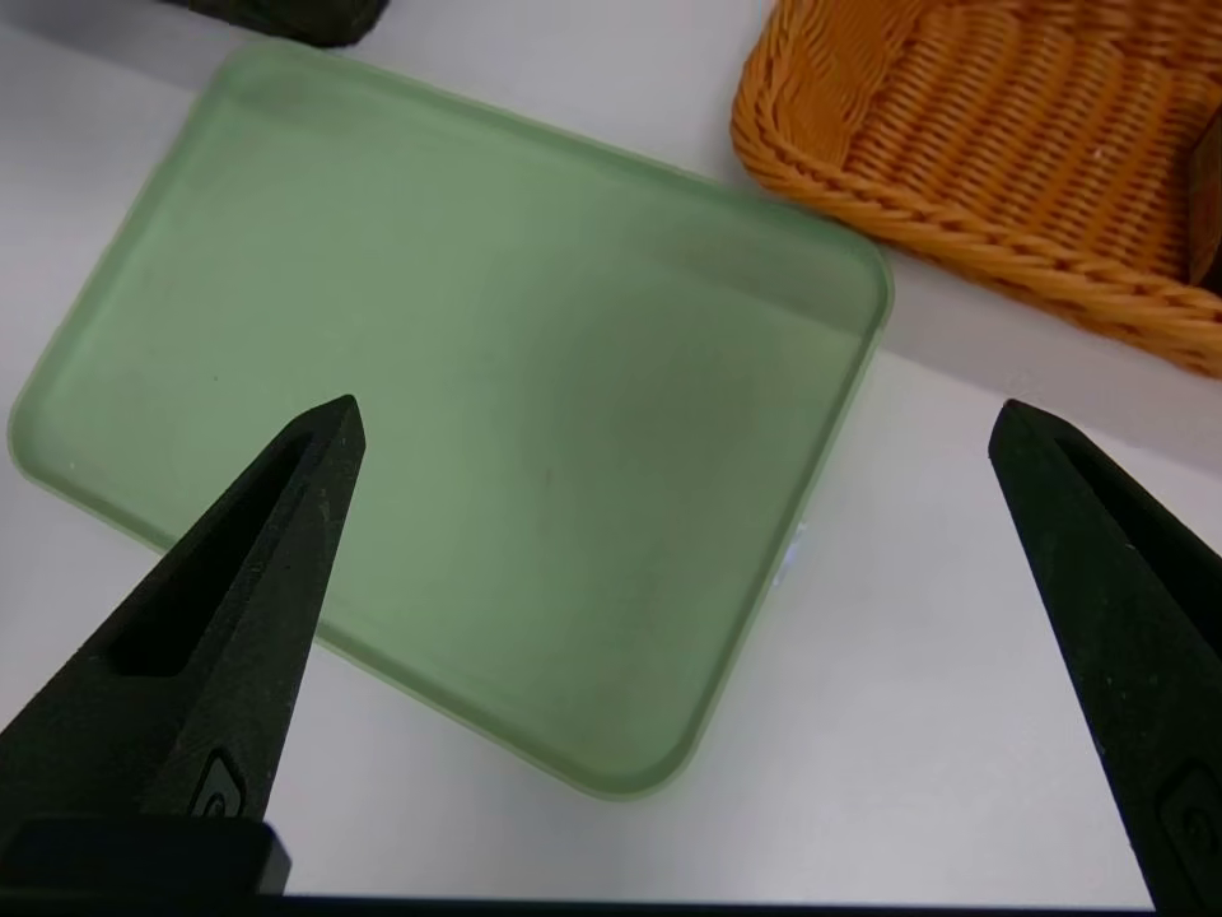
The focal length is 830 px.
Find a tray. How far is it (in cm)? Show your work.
Location: (592, 322)
Edge pixels: (320, 637), (594, 144)
Span in the image = √((594 − 320)² + (637 − 144)²) = 564 px
True span ≈ 26.9 cm
Distance from the camera = focal length × true span ÷ span in the image = 830 × 26.9 ÷ 564 = 39.6 cm
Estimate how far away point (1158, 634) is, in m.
0.081
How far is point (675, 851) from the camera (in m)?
0.331
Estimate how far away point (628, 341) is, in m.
0.384
